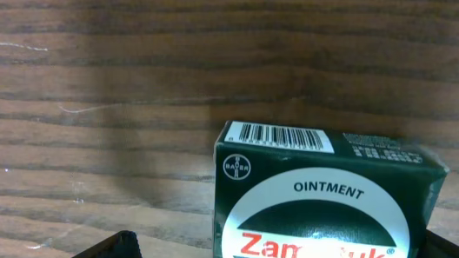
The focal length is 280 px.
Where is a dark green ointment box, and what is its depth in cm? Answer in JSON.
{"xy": [327, 193], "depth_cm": 7.6}
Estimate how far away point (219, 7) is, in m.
0.085
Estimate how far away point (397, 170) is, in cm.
7.4
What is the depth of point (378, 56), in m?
0.089
